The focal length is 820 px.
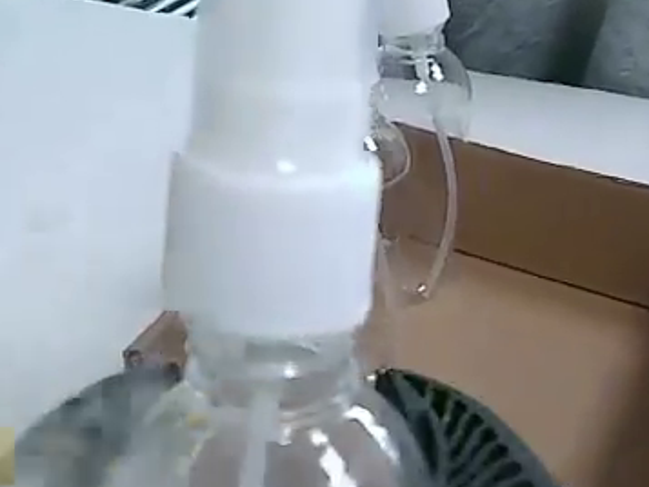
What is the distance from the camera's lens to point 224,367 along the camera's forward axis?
3.94 inches

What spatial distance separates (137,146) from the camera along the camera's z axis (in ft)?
1.31

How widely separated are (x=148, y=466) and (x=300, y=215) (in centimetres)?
3.8

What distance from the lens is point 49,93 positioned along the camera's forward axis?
445 mm

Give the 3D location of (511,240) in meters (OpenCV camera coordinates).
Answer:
(0.075, -0.001, 0.332)

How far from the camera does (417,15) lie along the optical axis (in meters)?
0.26

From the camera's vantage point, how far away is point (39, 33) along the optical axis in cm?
51.0

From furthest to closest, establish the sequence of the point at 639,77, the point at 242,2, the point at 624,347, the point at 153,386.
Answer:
the point at 639,77 > the point at 624,347 > the point at 153,386 > the point at 242,2

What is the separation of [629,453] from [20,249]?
24.2 centimetres

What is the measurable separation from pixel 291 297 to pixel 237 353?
0.035ft

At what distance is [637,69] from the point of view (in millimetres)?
470

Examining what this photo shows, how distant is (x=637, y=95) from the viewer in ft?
1.56

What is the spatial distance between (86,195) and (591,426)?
0.761ft

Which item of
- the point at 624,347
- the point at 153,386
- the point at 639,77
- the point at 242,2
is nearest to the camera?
the point at 242,2

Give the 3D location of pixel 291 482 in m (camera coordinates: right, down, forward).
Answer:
(-0.004, 0.030, 0.102)

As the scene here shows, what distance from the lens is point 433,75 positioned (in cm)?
27.5

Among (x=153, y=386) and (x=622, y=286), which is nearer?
(x=153, y=386)

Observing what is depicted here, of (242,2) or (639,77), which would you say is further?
(639,77)

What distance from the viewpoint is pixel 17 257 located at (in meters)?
0.33

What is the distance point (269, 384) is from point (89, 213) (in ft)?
0.90

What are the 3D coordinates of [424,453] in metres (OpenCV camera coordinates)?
(0.013, 0.028, 0.110)

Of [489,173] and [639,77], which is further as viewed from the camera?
[639,77]

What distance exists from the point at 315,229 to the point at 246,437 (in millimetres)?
29
